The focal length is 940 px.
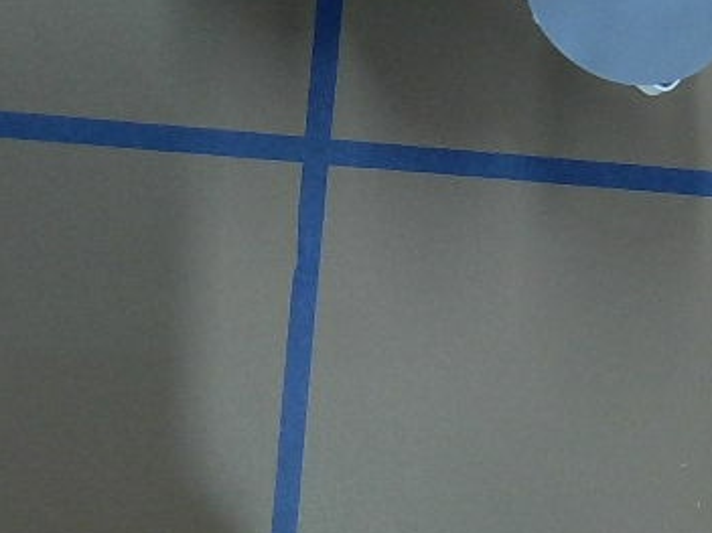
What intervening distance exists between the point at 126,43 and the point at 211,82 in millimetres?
35

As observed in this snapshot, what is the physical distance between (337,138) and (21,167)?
0.399 ft

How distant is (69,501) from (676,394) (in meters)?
0.24

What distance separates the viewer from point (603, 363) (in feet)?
1.21

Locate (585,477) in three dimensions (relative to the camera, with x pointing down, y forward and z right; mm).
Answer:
(84, 372, 91)

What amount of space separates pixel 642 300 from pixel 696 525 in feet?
0.31

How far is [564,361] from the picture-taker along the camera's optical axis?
0.37 metres

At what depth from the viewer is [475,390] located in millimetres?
369

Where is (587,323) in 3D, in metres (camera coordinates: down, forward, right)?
(0.022, 0.368, 0.091)

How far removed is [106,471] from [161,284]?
0.251 feet

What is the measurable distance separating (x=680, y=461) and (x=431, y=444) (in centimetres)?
10.0

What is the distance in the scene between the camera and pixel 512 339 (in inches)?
14.50

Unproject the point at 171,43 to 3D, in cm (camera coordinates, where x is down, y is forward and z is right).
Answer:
(-8.5, 36.0, -7.0)

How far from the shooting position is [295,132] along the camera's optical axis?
0.36m

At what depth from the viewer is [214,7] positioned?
359 mm

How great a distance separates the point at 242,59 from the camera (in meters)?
0.36

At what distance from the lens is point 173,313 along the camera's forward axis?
0.36 m

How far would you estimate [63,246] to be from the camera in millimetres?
363
